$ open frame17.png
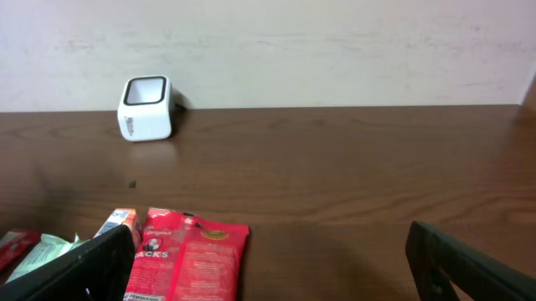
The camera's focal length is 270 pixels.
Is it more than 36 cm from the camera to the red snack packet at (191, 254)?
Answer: No
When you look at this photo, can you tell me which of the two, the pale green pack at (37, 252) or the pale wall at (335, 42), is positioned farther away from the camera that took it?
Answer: The pale wall, by depth.
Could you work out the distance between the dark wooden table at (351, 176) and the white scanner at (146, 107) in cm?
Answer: Around 36.1 cm.
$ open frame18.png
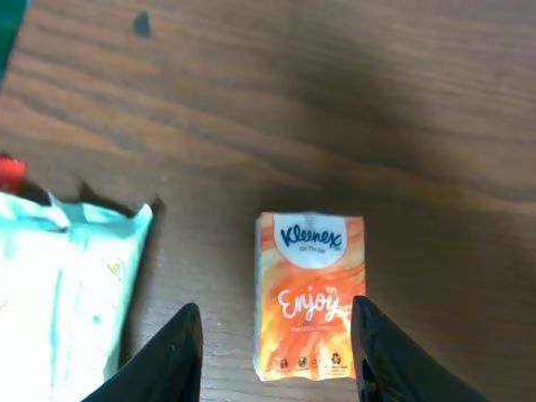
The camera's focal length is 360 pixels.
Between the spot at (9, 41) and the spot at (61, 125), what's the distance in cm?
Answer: That's roughly 5.4 cm.
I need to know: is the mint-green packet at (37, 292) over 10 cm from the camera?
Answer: Yes
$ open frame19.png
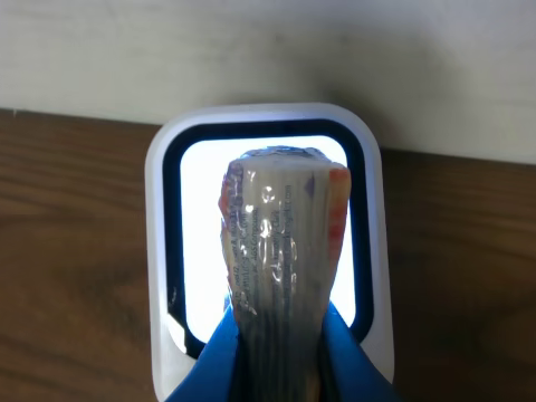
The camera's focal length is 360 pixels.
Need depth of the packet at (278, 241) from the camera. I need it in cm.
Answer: Somewhere near 7.3 cm.
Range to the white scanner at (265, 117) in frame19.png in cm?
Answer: Close to 13.4 cm.
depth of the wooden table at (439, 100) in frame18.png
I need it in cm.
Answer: Looks like 22.6 cm.
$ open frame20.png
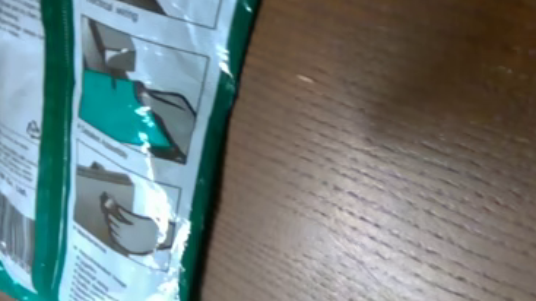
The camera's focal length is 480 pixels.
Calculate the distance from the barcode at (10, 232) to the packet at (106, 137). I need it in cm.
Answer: Estimated: 9.7 cm.
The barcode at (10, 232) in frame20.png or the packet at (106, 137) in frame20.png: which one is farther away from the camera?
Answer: The barcode.
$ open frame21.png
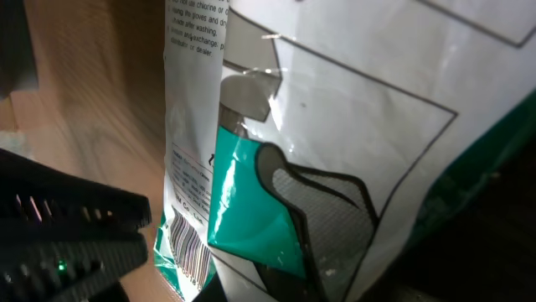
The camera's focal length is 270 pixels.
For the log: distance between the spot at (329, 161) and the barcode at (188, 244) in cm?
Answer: Around 9.2 cm, point to point.
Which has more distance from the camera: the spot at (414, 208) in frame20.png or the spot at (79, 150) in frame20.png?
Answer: the spot at (79, 150) in frame20.png
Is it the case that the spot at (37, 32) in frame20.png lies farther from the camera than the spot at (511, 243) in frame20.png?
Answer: Yes
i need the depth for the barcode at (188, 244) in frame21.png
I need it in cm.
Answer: 12.9 cm, roughly.
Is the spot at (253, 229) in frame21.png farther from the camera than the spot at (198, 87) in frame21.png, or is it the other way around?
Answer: That's the spot at (198, 87) in frame21.png.
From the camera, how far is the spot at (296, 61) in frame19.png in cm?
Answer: About 17.5 cm from the camera.
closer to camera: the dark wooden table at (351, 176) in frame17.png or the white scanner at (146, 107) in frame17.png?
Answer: Pretty sure it's the dark wooden table.
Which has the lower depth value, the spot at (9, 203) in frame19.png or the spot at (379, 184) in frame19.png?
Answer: The spot at (379, 184) in frame19.png is nearer.
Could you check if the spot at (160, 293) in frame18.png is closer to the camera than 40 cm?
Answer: Yes
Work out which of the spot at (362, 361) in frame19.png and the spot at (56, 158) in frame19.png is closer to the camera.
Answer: It's the spot at (362, 361) in frame19.png.
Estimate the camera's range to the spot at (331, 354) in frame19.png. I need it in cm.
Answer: About 6.4 cm from the camera.
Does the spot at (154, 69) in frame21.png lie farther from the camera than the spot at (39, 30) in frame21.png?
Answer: No
